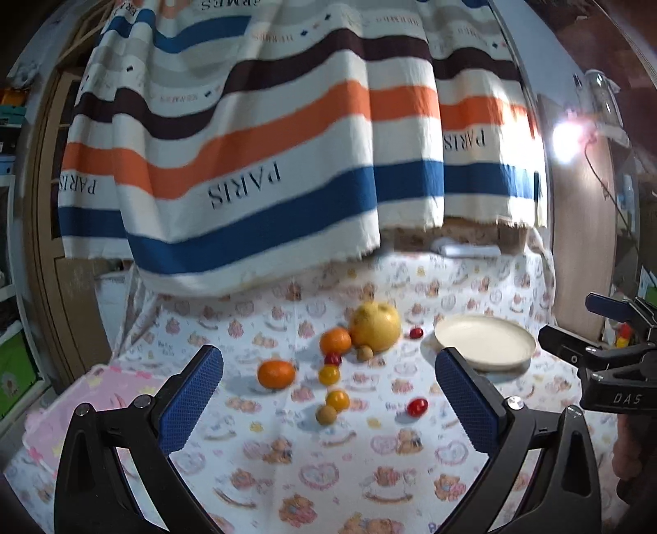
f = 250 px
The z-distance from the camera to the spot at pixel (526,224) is 38.1 cm.
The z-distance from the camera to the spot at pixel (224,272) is 36.8 cm.
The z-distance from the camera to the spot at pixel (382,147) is 37.4 cm.
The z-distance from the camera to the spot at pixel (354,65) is 29.3 cm.
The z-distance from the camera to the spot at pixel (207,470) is 16.7 cm.
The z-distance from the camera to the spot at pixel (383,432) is 22.8 cm.
